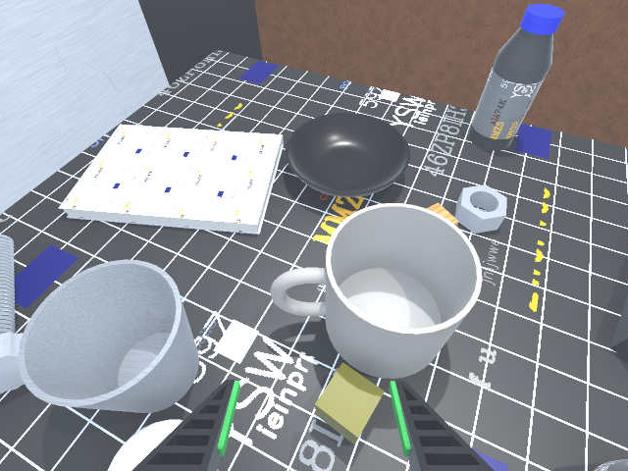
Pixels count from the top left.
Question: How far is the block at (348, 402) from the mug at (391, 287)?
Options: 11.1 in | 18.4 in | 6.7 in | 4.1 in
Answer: 4.1 in

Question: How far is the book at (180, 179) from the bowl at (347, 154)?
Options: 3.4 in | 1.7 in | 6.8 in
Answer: 6.8 in

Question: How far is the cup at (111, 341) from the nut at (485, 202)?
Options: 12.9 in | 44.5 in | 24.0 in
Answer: 12.9 in

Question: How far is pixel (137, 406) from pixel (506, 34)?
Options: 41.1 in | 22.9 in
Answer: 22.9 in

